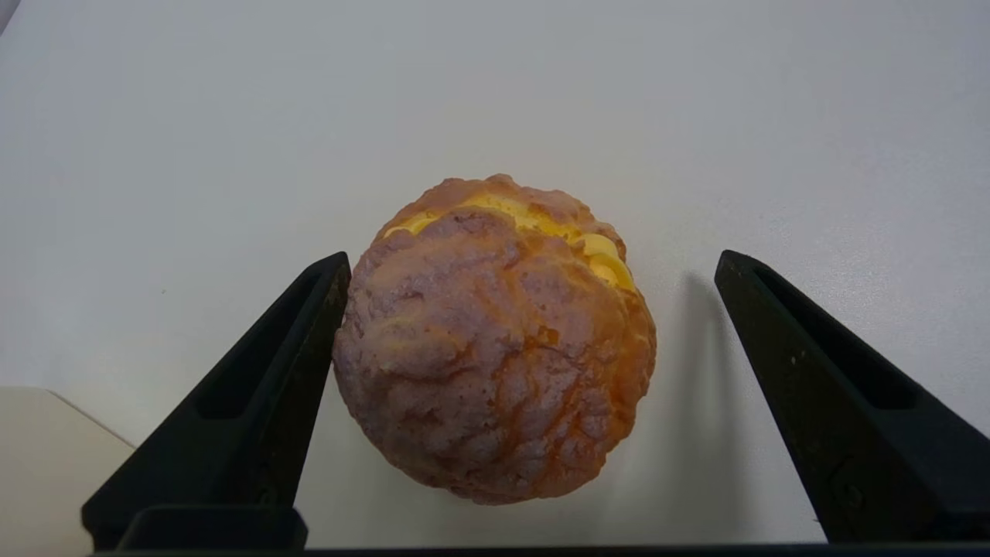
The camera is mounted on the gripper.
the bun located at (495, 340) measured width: 2.4 inches
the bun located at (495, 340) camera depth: 3.3 inches
